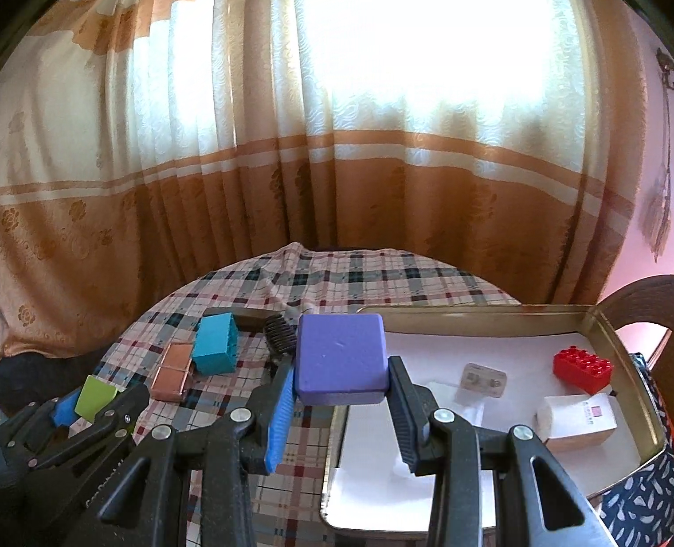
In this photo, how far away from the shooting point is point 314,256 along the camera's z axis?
0.438 m

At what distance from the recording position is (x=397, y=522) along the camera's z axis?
0.119 metres

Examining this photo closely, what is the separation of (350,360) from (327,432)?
0.131 m

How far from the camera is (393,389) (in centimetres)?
9.3

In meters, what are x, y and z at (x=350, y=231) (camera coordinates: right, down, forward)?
(0.030, -0.096, 0.626)

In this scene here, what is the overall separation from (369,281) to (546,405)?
0.894 feet

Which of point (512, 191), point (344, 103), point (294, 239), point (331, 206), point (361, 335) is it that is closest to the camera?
point (361, 335)

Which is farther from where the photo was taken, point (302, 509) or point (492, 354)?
point (492, 354)

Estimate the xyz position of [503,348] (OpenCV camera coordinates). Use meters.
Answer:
(0.174, 0.076, 0.238)

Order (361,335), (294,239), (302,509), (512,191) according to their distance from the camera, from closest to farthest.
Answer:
(361,335) < (302,509) < (512,191) < (294,239)

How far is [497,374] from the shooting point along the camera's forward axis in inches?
6.54

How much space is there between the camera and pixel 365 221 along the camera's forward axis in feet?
2.018

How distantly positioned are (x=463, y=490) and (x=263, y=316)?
281mm

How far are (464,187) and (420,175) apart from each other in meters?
0.094

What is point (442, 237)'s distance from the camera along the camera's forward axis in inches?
21.86

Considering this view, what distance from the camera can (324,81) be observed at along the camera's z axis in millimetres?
485

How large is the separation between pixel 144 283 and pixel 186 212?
0.472m

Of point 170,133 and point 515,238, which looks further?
point 170,133

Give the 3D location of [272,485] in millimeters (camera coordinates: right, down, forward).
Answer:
(-50, 159, 155)

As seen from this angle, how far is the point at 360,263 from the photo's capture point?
41.3cm

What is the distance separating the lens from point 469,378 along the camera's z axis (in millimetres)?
176

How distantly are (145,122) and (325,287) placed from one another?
110.1 centimetres

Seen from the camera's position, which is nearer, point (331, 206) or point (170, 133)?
point (331, 206)
